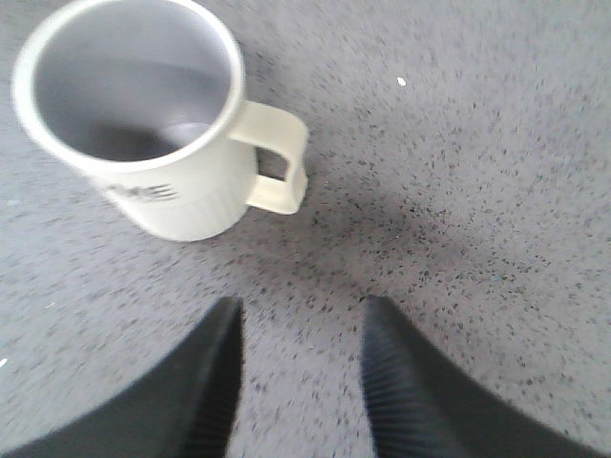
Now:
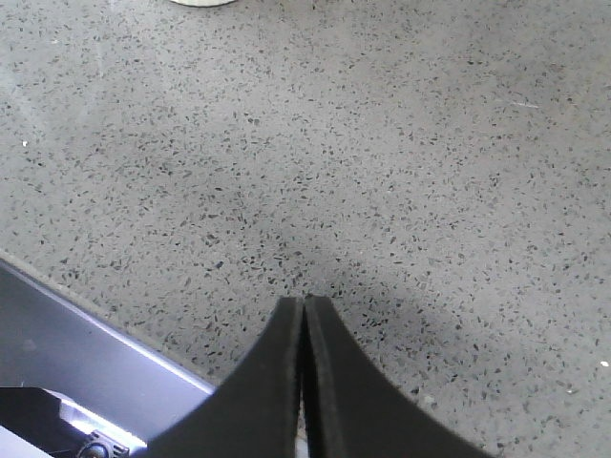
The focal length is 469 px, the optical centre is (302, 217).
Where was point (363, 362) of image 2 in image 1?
on the gripper
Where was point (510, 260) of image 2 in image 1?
out of view
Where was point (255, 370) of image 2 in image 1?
on the gripper
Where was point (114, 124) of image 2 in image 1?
hidden
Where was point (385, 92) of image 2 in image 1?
hidden
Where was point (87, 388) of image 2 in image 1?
out of view
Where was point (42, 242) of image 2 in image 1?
out of view
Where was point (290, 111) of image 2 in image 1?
[298, 373]
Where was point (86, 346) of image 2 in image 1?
out of view
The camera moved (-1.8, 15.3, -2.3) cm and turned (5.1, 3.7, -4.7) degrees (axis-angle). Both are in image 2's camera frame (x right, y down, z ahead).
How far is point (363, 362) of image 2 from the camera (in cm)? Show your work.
Match in image 1: it moves with the camera, so can't triangulate
Depth ≈ 8.3 cm
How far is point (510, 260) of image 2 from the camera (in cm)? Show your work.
Match in image 1: out of view, so can't triangulate
Depth ≈ 22.1 cm
